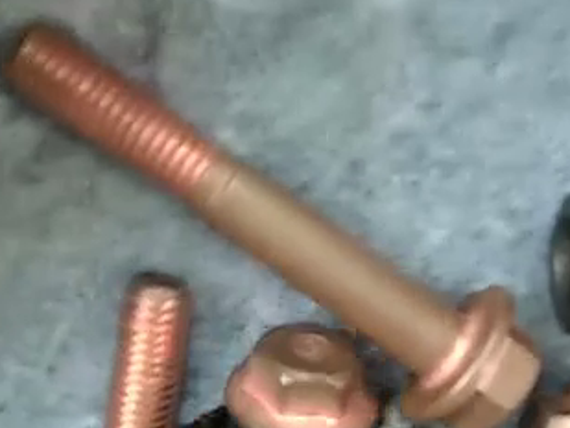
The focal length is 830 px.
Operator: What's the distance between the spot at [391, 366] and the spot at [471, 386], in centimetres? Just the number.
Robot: 1.5
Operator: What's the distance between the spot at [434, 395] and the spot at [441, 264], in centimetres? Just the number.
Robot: 1.8
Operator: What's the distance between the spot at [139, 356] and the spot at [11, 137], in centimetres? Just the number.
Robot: 3.3
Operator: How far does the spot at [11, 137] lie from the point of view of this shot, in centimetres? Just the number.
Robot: 11.1
